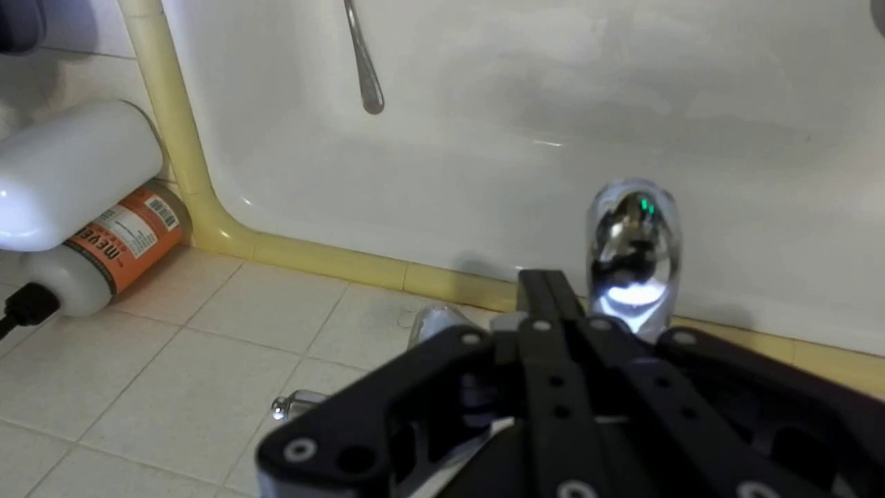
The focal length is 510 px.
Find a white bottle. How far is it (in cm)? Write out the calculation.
Pixel: (78, 160)
Edges: (46, 121), (90, 221)
Apparent size = sqrt((90 - 46)**2 + (221 - 121)**2) = 109 px
True size ~ 8.0 cm
Depth = focal length * true size / apparent size = 510 * 8.0 / 109 = 37.4 cm
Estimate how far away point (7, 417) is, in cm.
35.8
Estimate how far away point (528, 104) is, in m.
0.516
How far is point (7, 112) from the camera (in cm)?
46.5
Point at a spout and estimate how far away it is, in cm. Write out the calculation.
Pixel: (634, 234)
Edges: (587, 259), (680, 261)
Apparent size = sqrt((680 - 587)**2 + (261 - 259)**2) = 93 px
True size ~ 2.7 cm
Depth = focal length * true size / apparent size = 510 * 2.7 / 93 = 14.8 cm
